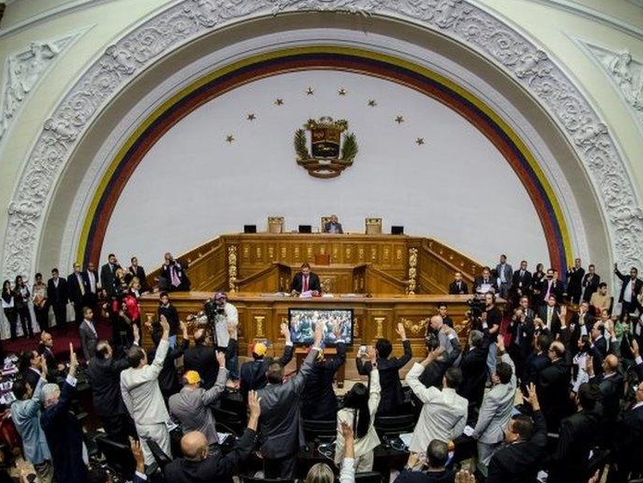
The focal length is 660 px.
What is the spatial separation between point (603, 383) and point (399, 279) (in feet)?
32.5

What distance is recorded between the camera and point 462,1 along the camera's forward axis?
14.3 m

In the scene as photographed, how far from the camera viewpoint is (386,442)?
639cm

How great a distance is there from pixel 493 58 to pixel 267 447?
1155 centimetres

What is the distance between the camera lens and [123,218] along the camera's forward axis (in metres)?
16.3

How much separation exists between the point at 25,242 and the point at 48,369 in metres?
7.28

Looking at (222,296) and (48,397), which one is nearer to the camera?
(48,397)

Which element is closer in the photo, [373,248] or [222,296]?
[222,296]

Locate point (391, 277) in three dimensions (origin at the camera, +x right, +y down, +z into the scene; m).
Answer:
(1.63, 0.84, 15.35)

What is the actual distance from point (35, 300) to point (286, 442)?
374 inches

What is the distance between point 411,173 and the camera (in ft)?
56.1

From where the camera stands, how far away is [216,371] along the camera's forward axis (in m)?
7.46

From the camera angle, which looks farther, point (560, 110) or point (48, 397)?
point (560, 110)

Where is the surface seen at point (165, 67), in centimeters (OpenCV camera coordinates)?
(-357, -399, 1516)

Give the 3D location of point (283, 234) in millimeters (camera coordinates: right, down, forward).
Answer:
(-923, -169, 16019)

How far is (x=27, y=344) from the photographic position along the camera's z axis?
12.6m

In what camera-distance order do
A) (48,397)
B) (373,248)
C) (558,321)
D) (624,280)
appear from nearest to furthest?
(48,397)
(558,321)
(624,280)
(373,248)

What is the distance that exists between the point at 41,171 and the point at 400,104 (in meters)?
8.70

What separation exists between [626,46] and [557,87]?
5.75 ft

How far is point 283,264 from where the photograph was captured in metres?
15.2

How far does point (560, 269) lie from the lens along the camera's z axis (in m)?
15.8

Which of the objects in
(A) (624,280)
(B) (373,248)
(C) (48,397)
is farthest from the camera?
(B) (373,248)

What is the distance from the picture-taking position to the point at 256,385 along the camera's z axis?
6.46 meters
